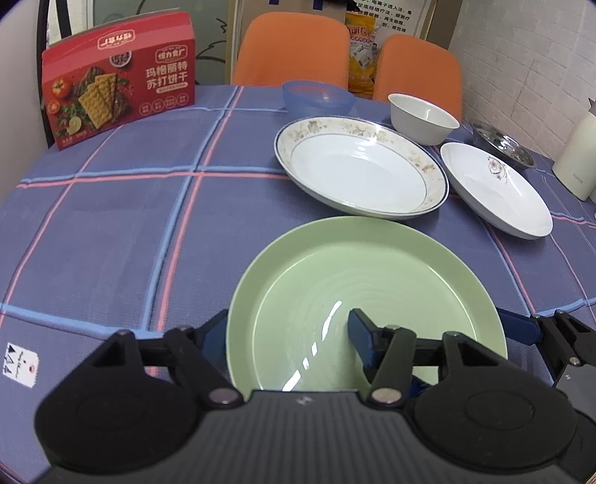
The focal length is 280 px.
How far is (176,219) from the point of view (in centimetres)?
20.2

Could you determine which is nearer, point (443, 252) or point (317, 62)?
point (443, 252)

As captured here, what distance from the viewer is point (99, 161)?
0.797 ft

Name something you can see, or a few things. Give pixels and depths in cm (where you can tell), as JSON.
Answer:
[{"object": "cream kettle", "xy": [577, 156]}, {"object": "steel bowl", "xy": [503, 147]}, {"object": "blue bowl", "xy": [317, 99]}, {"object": "white bowl", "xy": [423, 117]}, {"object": "checked blue tablecloth", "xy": [112, 223], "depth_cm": 18.9}, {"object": "floral-rimmed white plate", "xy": [360, 168], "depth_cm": 27.8}]

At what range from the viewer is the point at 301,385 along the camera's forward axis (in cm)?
12.9

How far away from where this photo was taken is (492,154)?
346mm

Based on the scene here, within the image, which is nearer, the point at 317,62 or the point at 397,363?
the point at 397,363

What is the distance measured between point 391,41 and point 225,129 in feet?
2.592

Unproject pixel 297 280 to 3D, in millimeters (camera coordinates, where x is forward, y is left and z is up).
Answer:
(163, 6, -20)

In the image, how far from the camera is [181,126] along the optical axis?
12.04 inches

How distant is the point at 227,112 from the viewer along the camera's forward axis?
1.122ft

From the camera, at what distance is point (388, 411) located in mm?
55

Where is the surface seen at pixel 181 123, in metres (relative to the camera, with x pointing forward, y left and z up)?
(0.313, 0.165, 0.164)

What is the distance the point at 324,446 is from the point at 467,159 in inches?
15.41

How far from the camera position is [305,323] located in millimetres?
150

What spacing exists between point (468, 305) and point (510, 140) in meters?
0.418

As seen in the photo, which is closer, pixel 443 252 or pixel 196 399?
pixel 196 399

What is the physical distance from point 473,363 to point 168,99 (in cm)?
43.9
